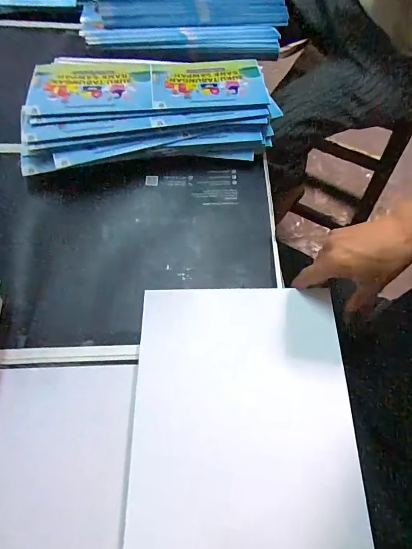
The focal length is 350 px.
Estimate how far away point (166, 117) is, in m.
0.451
